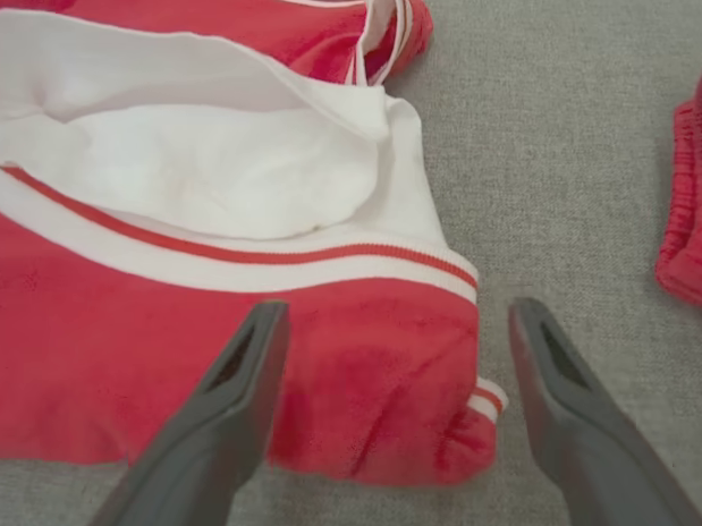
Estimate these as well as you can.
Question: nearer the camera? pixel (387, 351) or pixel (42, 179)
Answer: Pixel (387, 351).

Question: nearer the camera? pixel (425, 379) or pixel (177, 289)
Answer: Pixel (425, 379).

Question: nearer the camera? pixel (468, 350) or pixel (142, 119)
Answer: Pixel (468, 350).

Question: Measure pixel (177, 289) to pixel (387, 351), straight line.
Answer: It's about 5.7 cm.

